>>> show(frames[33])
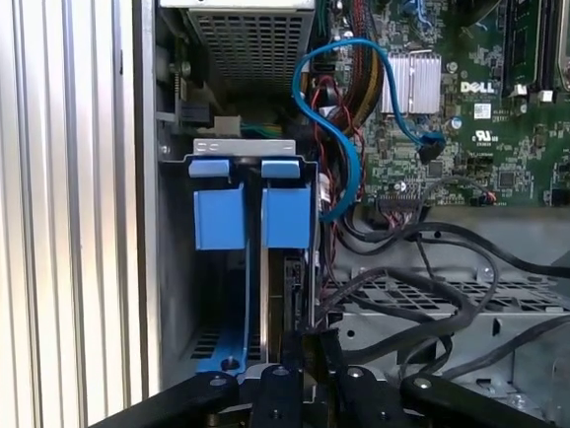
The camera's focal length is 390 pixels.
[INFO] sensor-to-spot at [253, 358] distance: 21 centimetres
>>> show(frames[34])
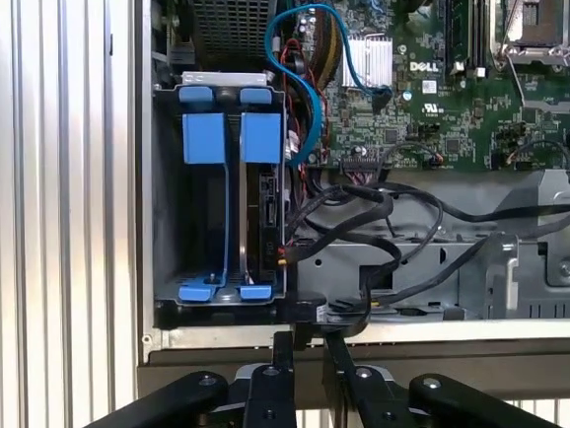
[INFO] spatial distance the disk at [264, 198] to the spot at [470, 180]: 25 centimetres
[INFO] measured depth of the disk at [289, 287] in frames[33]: 18 centimetres
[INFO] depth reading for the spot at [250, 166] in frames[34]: 21 centimetres
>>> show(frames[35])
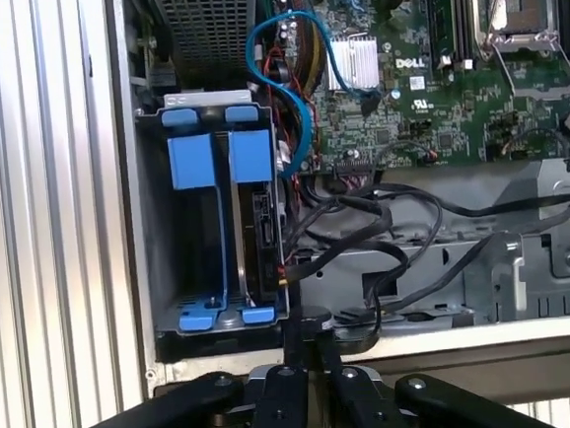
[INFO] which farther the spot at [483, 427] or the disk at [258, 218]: the disk at [258, 218]
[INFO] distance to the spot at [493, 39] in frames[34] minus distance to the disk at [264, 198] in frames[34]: 15 centimetres
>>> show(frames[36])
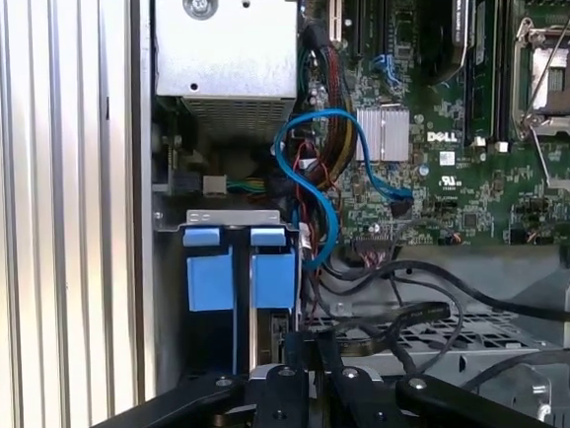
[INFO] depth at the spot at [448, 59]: 27 centimetres
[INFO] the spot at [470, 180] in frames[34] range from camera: 38 centimetres
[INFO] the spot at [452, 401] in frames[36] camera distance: 10 centimetres
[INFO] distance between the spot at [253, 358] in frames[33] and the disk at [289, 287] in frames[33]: 5 centimetres
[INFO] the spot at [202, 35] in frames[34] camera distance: 27 centimetres
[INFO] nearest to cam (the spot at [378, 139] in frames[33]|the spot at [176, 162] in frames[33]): the spot at [176, 162] in frames[33]
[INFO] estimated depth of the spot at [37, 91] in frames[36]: 32 centimetres
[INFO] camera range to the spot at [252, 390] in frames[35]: 10 centimetres
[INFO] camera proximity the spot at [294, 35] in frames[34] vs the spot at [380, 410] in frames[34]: the spot at [380, 410] in frames[34]
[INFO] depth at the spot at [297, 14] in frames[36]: 18 centimetres
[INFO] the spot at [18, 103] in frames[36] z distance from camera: 32 centimetres
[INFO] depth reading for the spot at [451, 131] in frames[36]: 34 centimetres
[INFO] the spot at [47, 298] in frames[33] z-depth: 32 centimetres
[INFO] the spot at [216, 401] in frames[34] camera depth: 10 centimetres
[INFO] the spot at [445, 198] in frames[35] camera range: 37 centimetres
